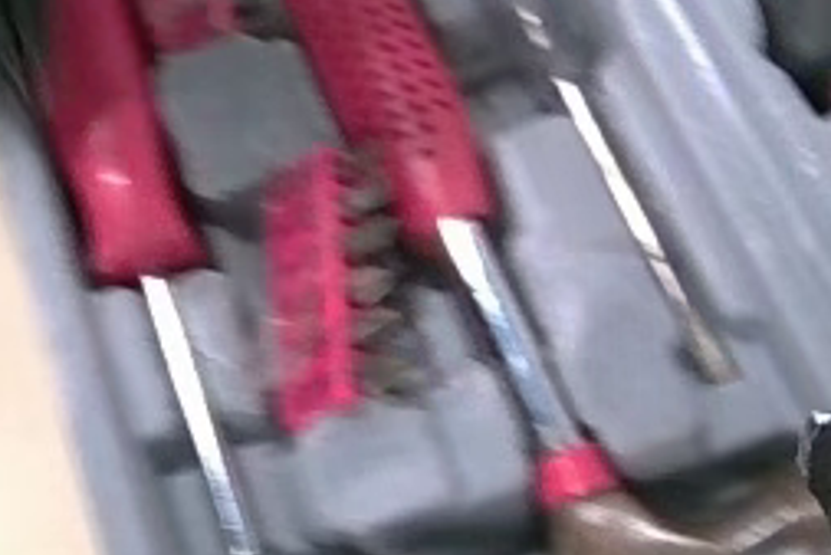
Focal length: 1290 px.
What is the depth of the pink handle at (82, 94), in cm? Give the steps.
Real size ≈ 2.0 cm
Edge pixels: (43, 107), (147, 75)
Size in the image = √((147 − 43)² + (107 − 75)²) = 109 px
Depth = focal length × real size ÷ size in the image = 1290 × 2.0 ÷ 109 = 23.7 cm
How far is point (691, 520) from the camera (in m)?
0.195
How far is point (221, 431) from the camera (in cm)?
21.4
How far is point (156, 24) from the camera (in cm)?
24.7
